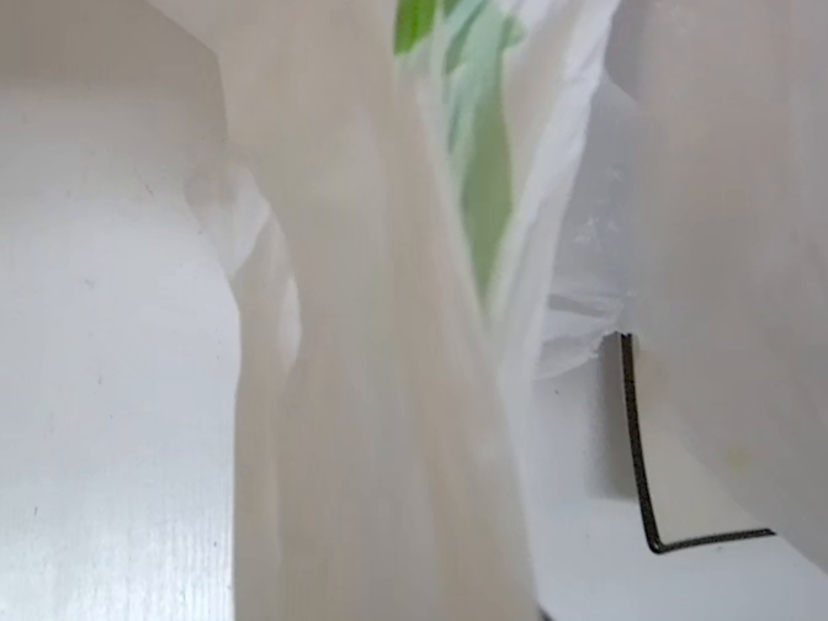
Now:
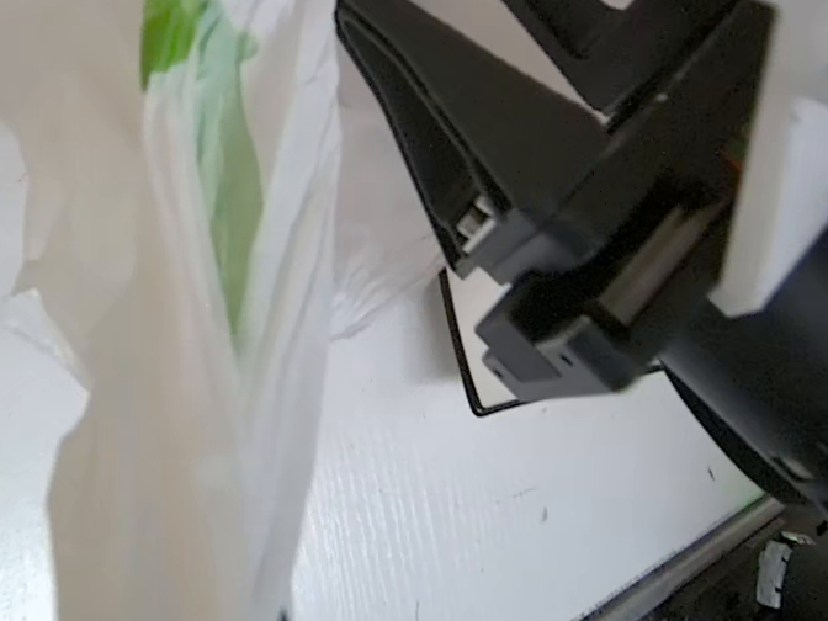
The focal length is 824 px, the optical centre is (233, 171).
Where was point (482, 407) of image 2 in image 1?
[658, 540]
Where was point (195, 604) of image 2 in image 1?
moved
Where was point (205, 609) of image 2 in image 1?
moved
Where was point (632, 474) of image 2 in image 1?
out of view
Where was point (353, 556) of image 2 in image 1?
out of view
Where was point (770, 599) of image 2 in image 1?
out of view
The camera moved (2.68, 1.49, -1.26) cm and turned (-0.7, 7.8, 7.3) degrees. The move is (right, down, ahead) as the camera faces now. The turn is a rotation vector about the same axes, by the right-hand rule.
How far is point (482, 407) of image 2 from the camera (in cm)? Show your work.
Match in image 1: (658, 540)
Lens distortion: small, but non-square pixels can throw off triangulation
Estimated depth ~ 35.3 cm
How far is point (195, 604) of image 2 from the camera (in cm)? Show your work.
Match in image 1: it moved, so can't triangulate
Estimated depth ~ 7.9 cm
